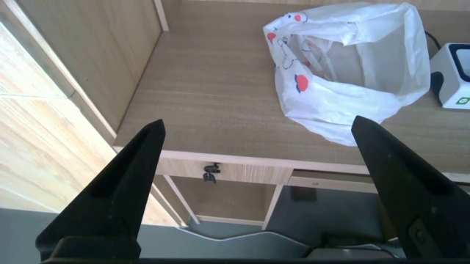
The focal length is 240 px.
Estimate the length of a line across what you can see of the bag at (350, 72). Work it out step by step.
Real span ≈ 26.6 cm
Opposite edges: (276, 88), (428, 57)
Span in pixels = √((428 - 276)² + (88 - 57)²) = 155 px
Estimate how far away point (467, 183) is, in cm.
41.7
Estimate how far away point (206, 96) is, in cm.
46.6
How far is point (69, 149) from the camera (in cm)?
43.9
